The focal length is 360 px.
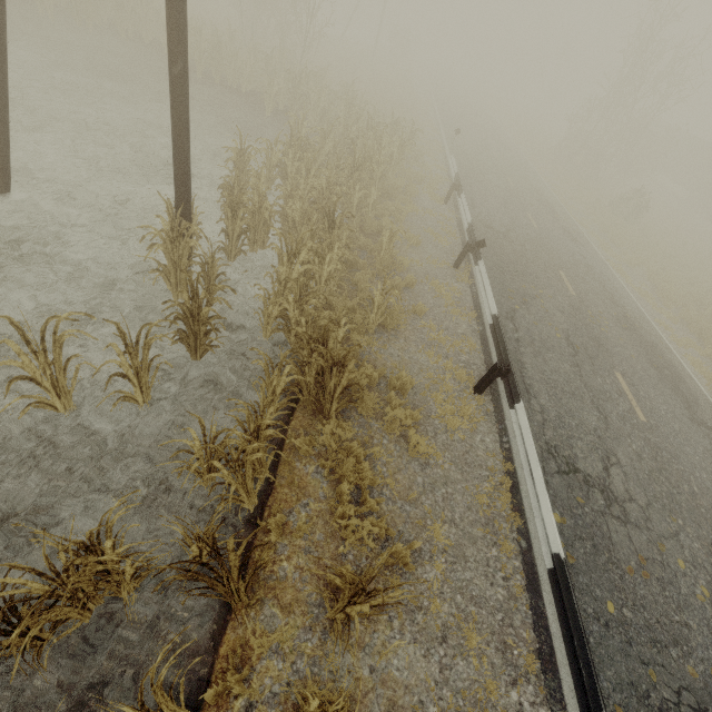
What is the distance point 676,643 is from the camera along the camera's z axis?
4859 millimetres

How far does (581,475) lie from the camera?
6.43 metres

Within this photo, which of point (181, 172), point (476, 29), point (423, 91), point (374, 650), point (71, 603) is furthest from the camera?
point (476, 29)

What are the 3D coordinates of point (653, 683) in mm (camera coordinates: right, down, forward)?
(3709, 4084, 4438)

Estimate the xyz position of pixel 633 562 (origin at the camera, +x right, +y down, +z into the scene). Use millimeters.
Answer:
(4310, 3204, 5527)

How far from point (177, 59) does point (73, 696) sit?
7513 millimetres

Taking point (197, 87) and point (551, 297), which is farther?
point (197, 87)

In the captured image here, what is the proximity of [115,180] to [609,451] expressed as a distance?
503 inches

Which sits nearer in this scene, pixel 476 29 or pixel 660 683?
pixel 660 683

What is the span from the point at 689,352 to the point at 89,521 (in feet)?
56.1

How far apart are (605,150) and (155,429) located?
34314 mm

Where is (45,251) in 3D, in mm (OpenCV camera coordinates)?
(-5807, -1943, 6648)

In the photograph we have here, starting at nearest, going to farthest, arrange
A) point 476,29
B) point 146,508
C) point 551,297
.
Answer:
point 146,508 < point 551,297 < point 476,29

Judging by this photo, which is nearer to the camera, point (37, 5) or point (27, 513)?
point (27, 513)

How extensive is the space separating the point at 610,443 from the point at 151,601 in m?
8.17

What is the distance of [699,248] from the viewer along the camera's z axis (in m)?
24.7

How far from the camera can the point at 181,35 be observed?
4863 millimetres

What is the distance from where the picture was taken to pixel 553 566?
4.57 meters

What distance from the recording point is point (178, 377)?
18.9 feet

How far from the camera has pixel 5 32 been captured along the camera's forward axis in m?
5.33

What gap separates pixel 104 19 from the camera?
16.5 m

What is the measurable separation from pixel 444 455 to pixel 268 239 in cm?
613
